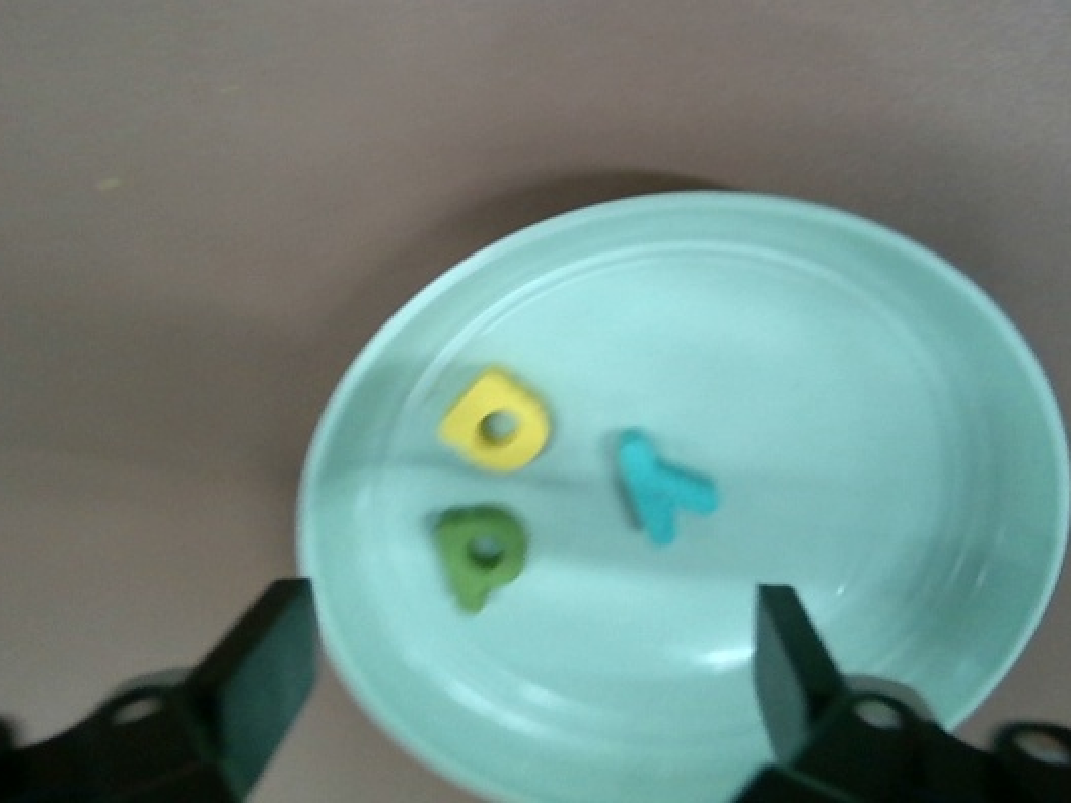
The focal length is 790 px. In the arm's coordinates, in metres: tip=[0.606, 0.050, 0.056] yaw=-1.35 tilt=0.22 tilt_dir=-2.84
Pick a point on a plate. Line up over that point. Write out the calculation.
Plate: at (806, 361)
Going straight down, the gripper lands at: (547, 468)
Offset right in the picture ~ 0.069 m
Offset up in the picture ~ 0.032 m
Picture right, in the arm's axes = (cos(yaw), sin(yaw)) = (cos(-1.35), sin(-1.35)) = (0.219, -0.976)
Picture up, in the arm's axes = (-sin(yaw), cos(yaw)) = (0.976, 0.219)
Move = offset right * picture right + offset up * picture up = 0.069 * (0.219, -0.976) + 0.032 * (0.976, 0.219) = (0.046, -0.060) m
Target = tip + move = (0.606, 0.050) + (0.046, -0.060) = (0.652, -0.010) m
Distance to move = sqrt(0.046**2 + (-0.060)**2) = 0.076 m
Lined up before moving (within 0.02 m)? 0.076 >= 0.02, so no
